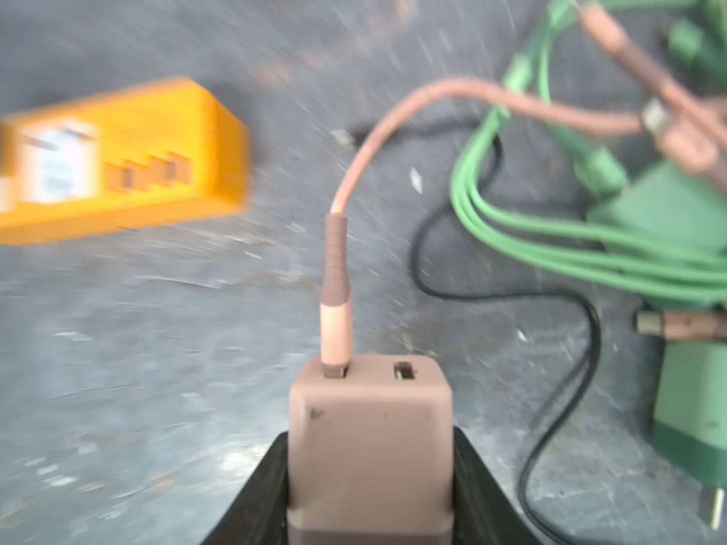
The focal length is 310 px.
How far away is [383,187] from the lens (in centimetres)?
15.0

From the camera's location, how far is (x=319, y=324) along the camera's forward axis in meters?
0.152

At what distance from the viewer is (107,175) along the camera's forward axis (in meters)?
0.142

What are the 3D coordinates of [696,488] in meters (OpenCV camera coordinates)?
(0.134, 0.081, 0.122)

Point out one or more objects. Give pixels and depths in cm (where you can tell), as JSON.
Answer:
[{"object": "orange power strip", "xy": [96, 160], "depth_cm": 14.4}, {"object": "pink plug", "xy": [368, 405], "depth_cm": 7.2}, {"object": "pink cable", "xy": [337, 302]}]

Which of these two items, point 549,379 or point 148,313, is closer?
point 549,379

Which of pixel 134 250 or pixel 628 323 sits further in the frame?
pixel 134 250

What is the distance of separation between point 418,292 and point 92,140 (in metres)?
0.168

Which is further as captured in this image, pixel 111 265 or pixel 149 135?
pixel 111 265

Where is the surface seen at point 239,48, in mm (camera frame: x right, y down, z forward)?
(-69, -117, 169)

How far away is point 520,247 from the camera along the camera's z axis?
12.7 cm

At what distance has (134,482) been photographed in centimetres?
16.4

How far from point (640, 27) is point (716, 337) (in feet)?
0.421

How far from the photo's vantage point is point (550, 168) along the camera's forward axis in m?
0.138

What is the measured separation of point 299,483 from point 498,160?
142 millimetres

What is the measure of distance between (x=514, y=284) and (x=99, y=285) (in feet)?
0.727

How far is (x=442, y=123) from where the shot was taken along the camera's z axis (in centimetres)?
14.7

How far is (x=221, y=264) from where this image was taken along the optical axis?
0.163m
